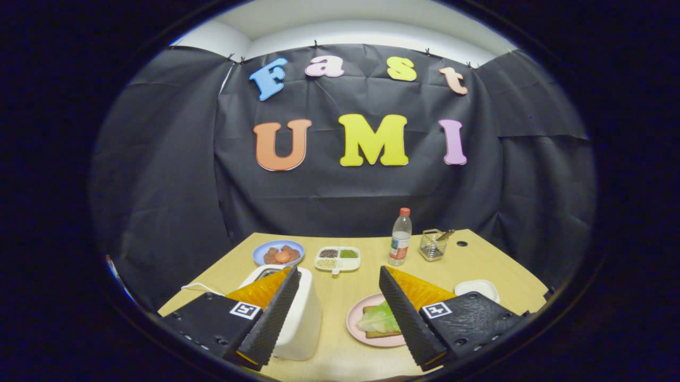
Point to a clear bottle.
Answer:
[400, 237]

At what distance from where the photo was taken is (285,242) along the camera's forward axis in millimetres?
659

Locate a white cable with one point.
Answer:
(199, 287)

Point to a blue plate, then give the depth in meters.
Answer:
(278, 252), 0.567 meters

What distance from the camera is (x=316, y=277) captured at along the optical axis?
48.1cm

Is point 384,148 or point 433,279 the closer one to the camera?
point 433,279

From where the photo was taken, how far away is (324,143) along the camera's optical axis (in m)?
0.819

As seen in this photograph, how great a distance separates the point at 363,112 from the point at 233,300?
936mm

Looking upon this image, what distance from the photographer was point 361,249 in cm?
68.0

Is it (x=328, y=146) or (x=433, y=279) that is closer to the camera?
(x=433, y=279)

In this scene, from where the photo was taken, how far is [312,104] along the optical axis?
0.779 metres

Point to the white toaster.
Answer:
(303, 323)

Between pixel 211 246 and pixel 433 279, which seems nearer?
pixel 433 279

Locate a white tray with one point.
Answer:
(477, 288)

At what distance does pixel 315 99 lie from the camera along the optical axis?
0.773 metres

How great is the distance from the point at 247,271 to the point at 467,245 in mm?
906

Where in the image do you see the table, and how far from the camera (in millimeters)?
(366, 265), 556 millimeters

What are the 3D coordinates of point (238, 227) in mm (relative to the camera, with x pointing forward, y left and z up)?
(824, 606, -213)

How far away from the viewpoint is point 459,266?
0.467 m

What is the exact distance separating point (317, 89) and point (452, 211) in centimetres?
112.3

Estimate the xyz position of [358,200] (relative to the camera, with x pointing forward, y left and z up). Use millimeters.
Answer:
(859, -67, -35)

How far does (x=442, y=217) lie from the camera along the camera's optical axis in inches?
35.26

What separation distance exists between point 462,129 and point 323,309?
1.177m
